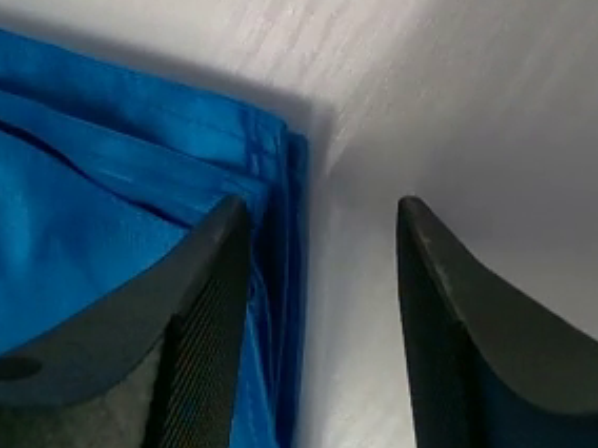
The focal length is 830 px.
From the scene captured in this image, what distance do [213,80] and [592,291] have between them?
0.081 meters

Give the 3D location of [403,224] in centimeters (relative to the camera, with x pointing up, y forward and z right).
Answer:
(0.0, 13.2, 1.7)

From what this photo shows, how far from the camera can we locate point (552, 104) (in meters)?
0.131

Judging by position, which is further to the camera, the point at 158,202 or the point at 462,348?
the point at 158,202

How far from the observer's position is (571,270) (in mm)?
139

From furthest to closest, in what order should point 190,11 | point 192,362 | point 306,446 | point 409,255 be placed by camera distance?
point 306,446 > point 190,11 > point 409,255 > point 192,362

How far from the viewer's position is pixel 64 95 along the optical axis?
0.562 feet

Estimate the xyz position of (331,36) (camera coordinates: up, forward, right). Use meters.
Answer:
(0.034, 0.147, 0.006)

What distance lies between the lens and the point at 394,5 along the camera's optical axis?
13.8cm

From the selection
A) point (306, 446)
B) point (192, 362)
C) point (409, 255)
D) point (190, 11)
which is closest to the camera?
point (192, 362)

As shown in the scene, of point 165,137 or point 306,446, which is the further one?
point 306,446

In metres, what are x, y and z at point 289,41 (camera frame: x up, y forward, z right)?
(0.034, 0.152, -0.002)

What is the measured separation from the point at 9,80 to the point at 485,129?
0.103 metres

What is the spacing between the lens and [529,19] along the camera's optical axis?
0.127 metres

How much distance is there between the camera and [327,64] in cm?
14.9

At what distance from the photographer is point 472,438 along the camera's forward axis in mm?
70

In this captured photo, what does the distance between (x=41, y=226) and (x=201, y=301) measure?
3.58 inches

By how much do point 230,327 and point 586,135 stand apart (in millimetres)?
63

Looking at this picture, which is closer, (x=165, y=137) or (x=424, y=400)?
(x=424, y=400)

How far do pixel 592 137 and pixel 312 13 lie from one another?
5.4 cm

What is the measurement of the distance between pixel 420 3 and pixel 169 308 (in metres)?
0.072

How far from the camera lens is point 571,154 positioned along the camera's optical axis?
132 millimetres

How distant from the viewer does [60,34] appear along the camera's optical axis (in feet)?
0.595
